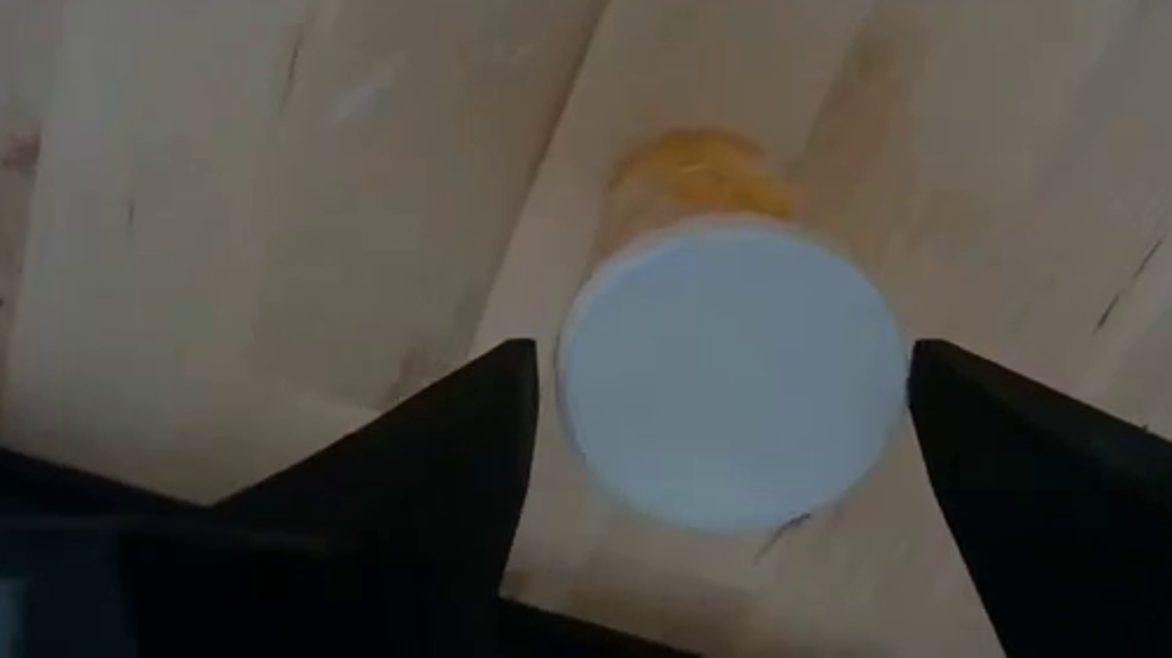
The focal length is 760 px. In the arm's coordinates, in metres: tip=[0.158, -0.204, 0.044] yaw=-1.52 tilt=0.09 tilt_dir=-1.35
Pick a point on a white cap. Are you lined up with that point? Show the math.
White cap: pixel (731, 351)
Going straight down, the gripper lands at: (735, 378)
Gap right in the image ≈ -0.001 m
Gap up in the image ≈ 0.006 m
Image right, in the arm's axes = (cos(yaw), sin(yaw)) = (cos(-1.52), sin(-1.52)) = (0.051, -0.999)
Image up, in the arm's axes = (-sin(yaw), cos(yaw)) = (0.999, 0.051)
Move = gap right · image right + gap up · image up = -0.001 · (0.051, -0.999) + 0.006 · (0.999, 0.051) = (0.006, 0.001) m
New position = tip + move = (0.158, -0.204) + (0.006, 0.001) = (0.164, -0.203) m
Length of the move = √(0.006² + 0.001²) = 0.006 m
Lined up (within 0.02 m)? 0.006 < 0.02, so yes
